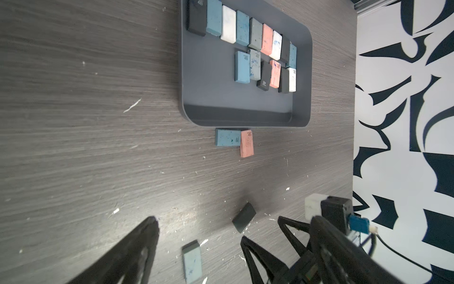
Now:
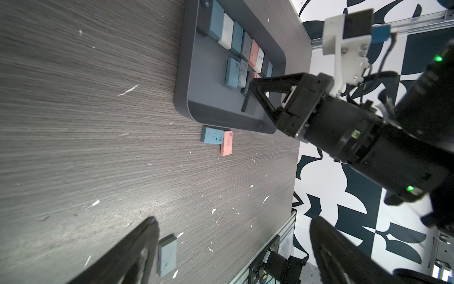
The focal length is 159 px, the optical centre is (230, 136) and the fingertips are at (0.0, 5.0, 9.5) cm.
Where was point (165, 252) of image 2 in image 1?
[188, 259]
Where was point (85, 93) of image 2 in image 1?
[94, 114]
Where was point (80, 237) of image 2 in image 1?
[107, 241]
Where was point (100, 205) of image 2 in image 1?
[120, 212]
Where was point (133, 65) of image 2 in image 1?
[133, 82]
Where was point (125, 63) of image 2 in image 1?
[126, 81]
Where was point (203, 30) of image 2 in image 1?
[199, 30]
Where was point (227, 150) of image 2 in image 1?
[247, 151]
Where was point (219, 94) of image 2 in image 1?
[230, 93]
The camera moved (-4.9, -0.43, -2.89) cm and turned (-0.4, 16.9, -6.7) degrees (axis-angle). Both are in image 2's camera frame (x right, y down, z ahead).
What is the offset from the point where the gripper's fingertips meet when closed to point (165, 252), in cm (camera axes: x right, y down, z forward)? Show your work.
Same point in image 1: (188, 259)
Lens distortion: small
With the camera's turn undone = (188, 259) rotated by (0.4, -16.9, 6.7) degrees = (115, 266)
Disparity in x = 115 - 165 = -50 px
Pixels from centre = 115 - 230 = -115 px
Depth = (focal length * move right - pixels from centre * move ahead) / disparity = (159 * (-4.9) - (-115) * (-2.89)) / (-50) = (-779.1 - 332.35) / (-50) = -1111.45 / (-50) = 22.2 cm
Right of the camera: about -9.2 cm
Down from the camera: about 15.2 cm
Offset = (right, down, depth) - fingertips = (-9.2, 15.2, 22.2) - (0.0, 5.0, 9.5) = (-9.2, 10.2, 12.7) cm
If I closed now, would that point be between the fingertips? no
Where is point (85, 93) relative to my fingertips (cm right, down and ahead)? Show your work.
Same point in image 1: (94, 114)
Lens distortion: small
With the camera's turn undone = (94, 114) rotated by (0.4, -16.9, 6.7) degrees = (-13, 78)
Disparity in x = -13 - 85 = -98 px
Pixels from centre = -13 - 230 = -243 px
Depth = (focal length * move right - pixels from centre * move ahead) / disparity = (159 * (-4.9) - (-243) * (-2.89)) / (-98) = (-779.1 - 702.27) / (-98) = -1481.37 / (-98) = 15.1 cm
Right of the camera: about -14.0 cm
Down from the camera: about -3.9 cm
Offset = (right, down, depth) - fingertips = (-14.0, -3.9, 15.1) - (0.0, 5.0, 9.5) = (-14.0, -8.9, 5.6) cm
If I closed now, would that point be between the fingertips? no
